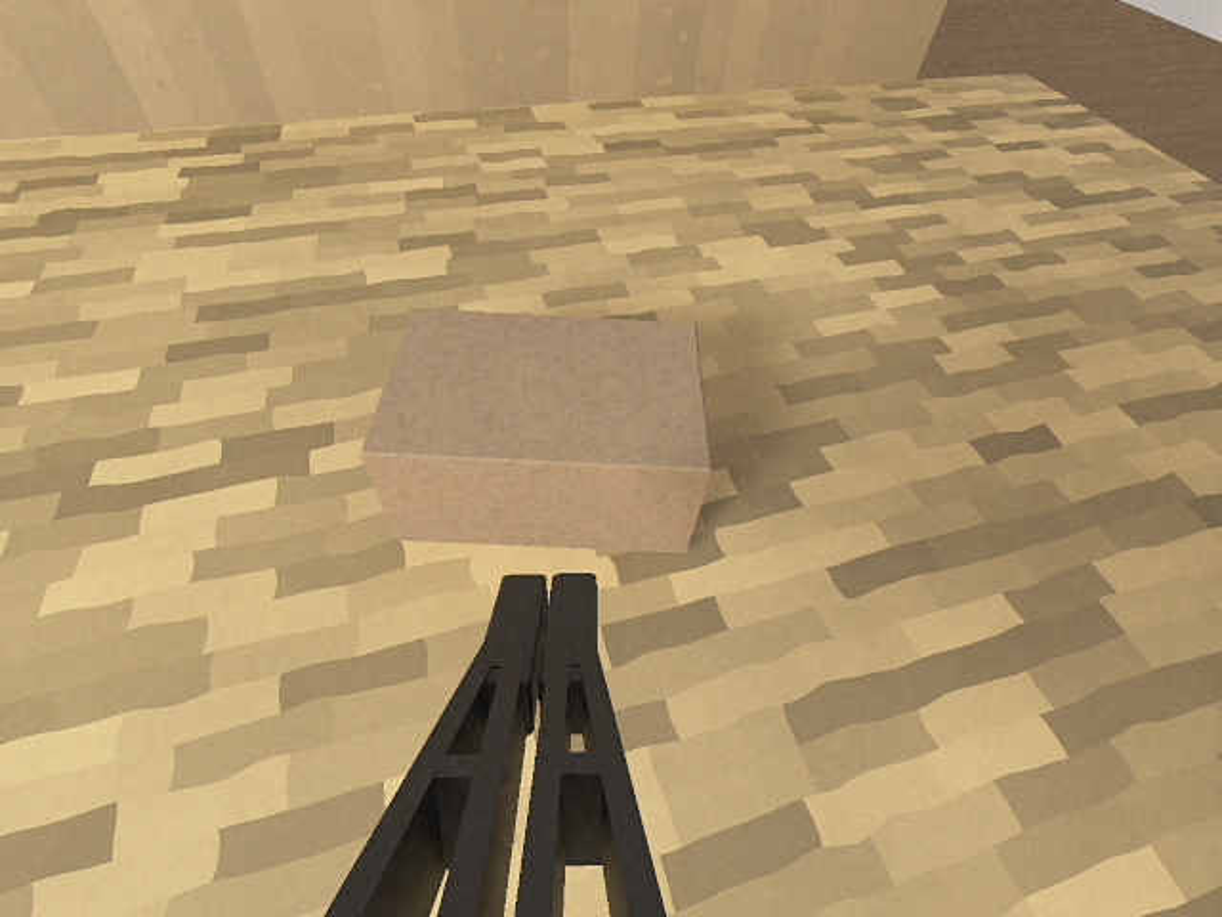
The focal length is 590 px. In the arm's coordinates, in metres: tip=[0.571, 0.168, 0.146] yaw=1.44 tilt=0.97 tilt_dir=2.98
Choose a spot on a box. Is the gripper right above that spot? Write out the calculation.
Box: at (541, 432)
Where the gripper would land if it went straight down: (557, 713)
Gap right in the picture ≈ -0.007 m
Gap up in the picture ≈ 0.074 m
Picture right, in the arm's axes = (cos(yaw), sin(yaw)) = (cos(1.44), sin(1.44)) = (0.130, 0.991)
Picture up, in the arm's axes = (-sin(yaw), cos(yaw)) = (-0.991, 0.130)
Move = gap right × picture right + gap up × picture up = -0.007 × (0.130, 0.991) + 0.074 × (-0.991, 0.130) = (-0.074, 0.003) m
New position = tip + move = (0.571, 0.168) + (-0.074, 0.003) = (0.497, 0.171) m
Distance to move = √((-0.074)² + 0.003²) = 0.074 m
Lined up (within 0.02 m)? 0.074 ≥ 0.02, so no
